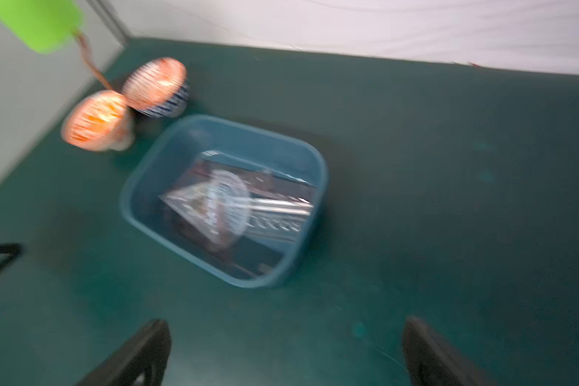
the blue storage box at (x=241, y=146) separation from fingertips:
30 cm
